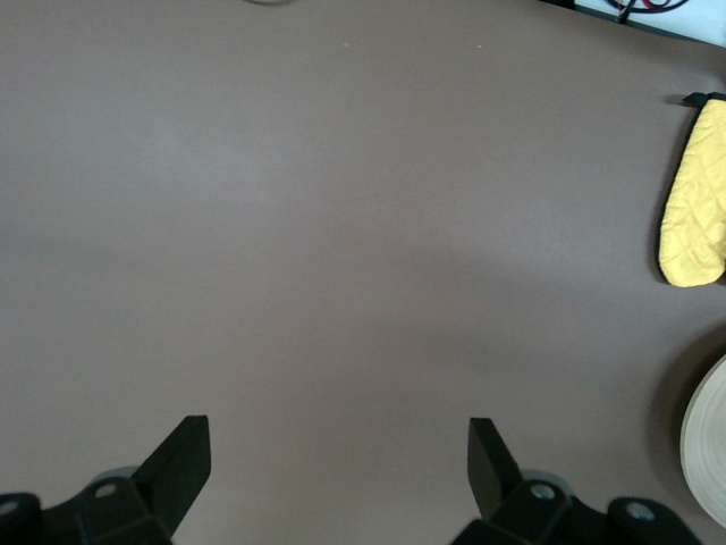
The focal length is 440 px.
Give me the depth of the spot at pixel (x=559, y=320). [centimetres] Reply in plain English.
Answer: The distance from the camera to the spot at pixel (x=559, y=320) is 56.7 centimetres.
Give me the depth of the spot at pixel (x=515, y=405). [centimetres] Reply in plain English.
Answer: The distance from the camera to the spot at pixel (x=515, y=405) is 58.0 centimetres.
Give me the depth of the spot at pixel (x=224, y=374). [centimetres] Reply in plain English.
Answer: The distance from the camera to the spot at pixel (x=224, y=374) is 55.4 centimetres.
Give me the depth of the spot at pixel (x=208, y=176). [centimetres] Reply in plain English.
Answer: The distance from the camera to the spot at pixel (x=208, y=176) is 52.0 centimetres.
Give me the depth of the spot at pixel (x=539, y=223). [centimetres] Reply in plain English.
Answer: The distance from the camera to the spot at pixel (x=539, y=223) is 54.7 centimetres.
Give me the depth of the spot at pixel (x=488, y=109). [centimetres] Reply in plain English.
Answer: The distance from the camera to the spot at pixel (x=488, y=109) is 52.5 centimetres.
